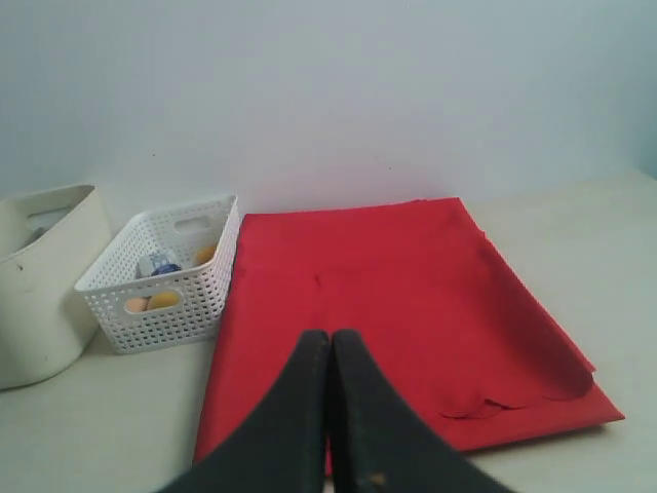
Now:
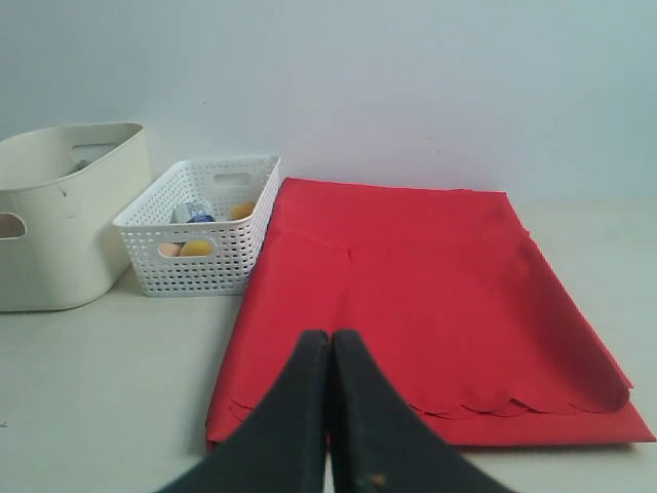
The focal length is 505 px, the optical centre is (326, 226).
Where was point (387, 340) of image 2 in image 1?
hidden
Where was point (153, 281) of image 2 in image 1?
[124, 339]
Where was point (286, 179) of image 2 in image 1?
[246, 216]
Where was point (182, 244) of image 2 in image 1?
[148, 298]
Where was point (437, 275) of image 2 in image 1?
[404, 289]
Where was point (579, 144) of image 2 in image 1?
[519, 142]
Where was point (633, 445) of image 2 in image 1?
[604, 425]
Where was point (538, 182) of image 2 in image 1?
[487, 183]
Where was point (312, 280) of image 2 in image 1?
[283, 313]
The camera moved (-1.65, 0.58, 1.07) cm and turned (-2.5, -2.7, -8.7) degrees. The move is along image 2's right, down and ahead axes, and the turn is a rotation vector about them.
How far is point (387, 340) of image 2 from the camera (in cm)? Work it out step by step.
In image 1: hidden, so can't triangulate
Estimated depth ≈ 43.9 cm
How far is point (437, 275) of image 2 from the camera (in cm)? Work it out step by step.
In image 1: (404, 289)
Lens distortion: small
With the camera's turn undone = (404, 289) rotated by (2.5, 2.7, 8.7) degrees = (419, 280)
Shift in x = 419 - 437 = -18 px
Pixels from centre = 419 - 326 = 93 px
Depth = (focal length × move right - pixels from centre × move ahead) / shift = (505 × (-1.65) - 93 × 1.07) / (-18) = (-833.25 - 99.51) / (-18) = -932.76 / (-18) = 51.8 cm
